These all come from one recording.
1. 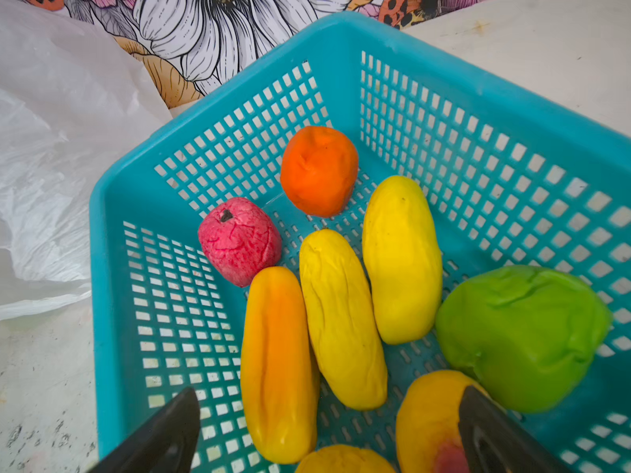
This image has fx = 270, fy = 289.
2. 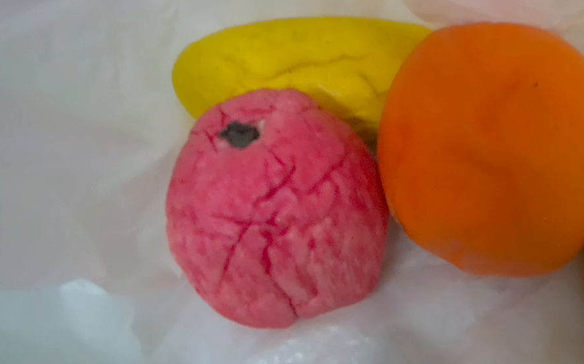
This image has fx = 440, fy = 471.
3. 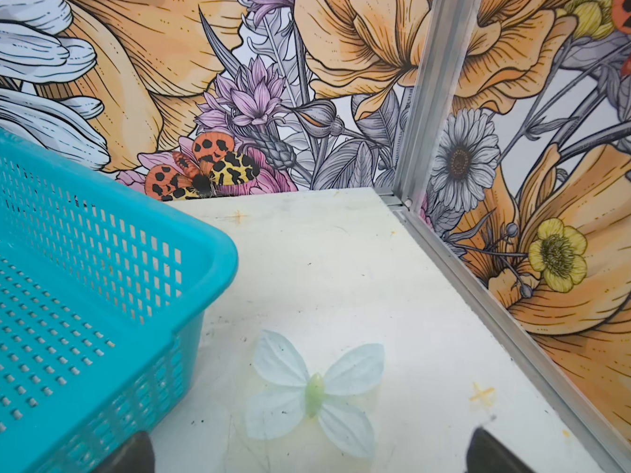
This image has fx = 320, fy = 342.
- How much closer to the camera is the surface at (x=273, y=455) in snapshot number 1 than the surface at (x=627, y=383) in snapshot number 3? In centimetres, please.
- 10.6 cm
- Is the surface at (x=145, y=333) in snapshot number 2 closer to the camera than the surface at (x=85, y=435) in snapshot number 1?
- yes
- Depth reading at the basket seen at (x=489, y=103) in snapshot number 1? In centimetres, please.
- 14.3 cm
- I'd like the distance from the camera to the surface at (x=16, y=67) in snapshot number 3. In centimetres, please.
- 33.2 cm
